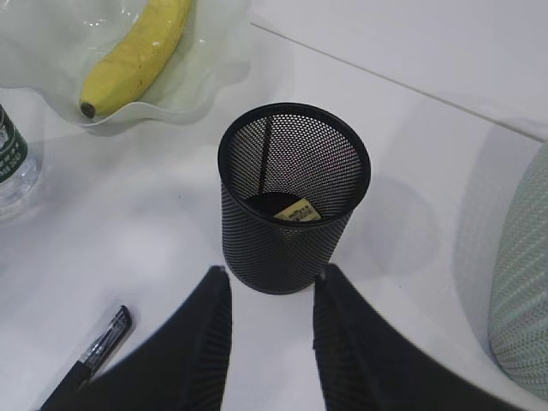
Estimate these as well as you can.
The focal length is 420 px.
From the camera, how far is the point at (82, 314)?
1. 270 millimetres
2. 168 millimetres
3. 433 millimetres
1
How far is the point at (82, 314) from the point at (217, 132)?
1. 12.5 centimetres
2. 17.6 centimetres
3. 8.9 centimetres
2
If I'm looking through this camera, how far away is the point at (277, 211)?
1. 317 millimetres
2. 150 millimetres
1
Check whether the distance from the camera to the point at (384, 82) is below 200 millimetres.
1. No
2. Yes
1
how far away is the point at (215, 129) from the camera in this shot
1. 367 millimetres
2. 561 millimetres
1
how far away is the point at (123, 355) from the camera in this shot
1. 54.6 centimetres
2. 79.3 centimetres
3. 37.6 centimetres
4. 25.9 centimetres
4
